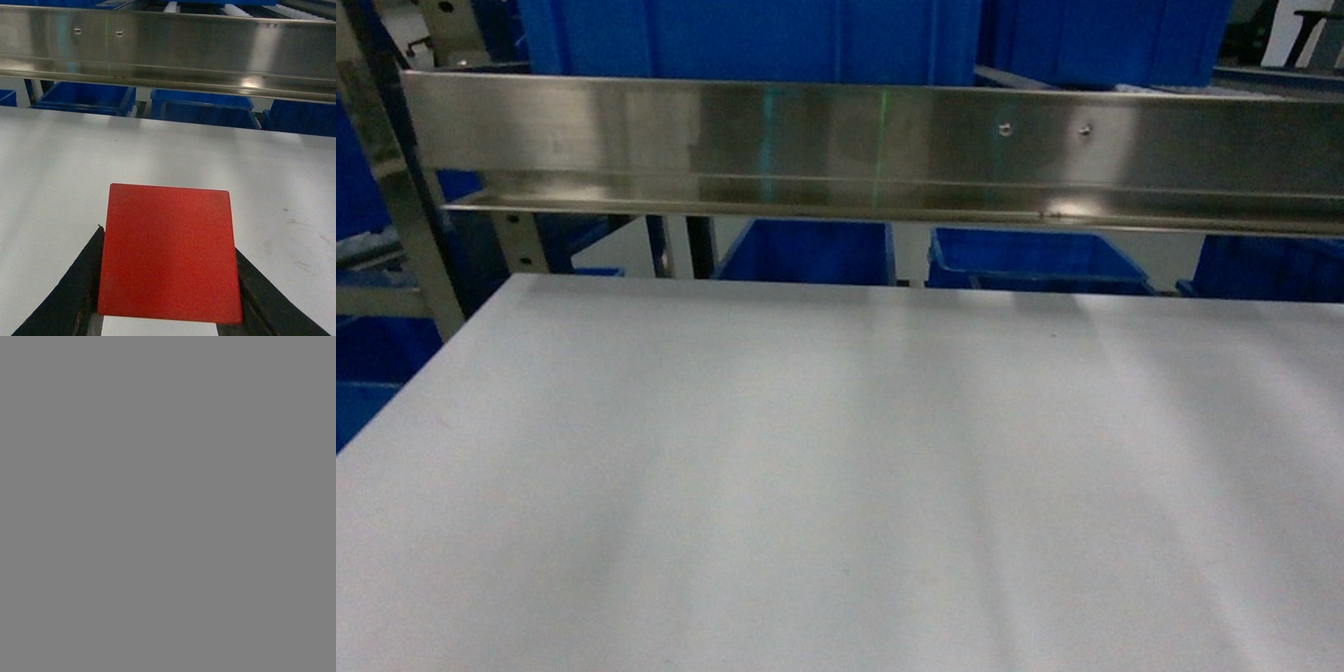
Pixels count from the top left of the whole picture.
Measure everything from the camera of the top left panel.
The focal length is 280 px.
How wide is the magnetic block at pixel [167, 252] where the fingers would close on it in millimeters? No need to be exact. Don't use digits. thirty-five millimetres
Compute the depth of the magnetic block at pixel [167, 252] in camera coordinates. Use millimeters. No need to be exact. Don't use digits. seventy-four millimetres
